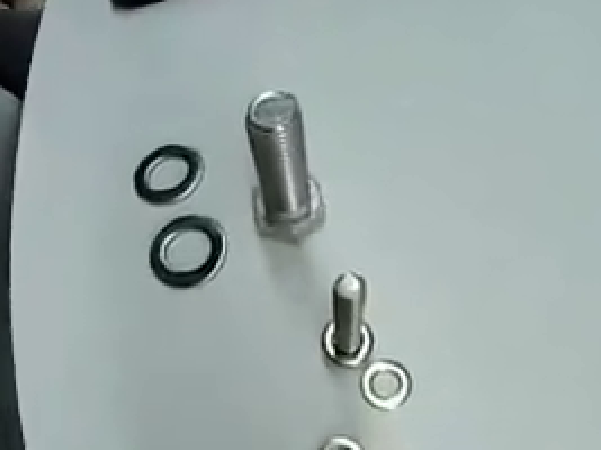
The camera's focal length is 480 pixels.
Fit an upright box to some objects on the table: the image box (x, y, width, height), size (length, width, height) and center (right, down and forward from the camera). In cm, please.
large silver bolt: [324, 272, 50, 95], [1.7, 1.0, 6.1], [1.6, 3.3, 15.1] cm
large silver bolt: [245, 90, 79, 151], [2.6, 2.0, 6.8], [-0.6, -1.8, 18.0] cm

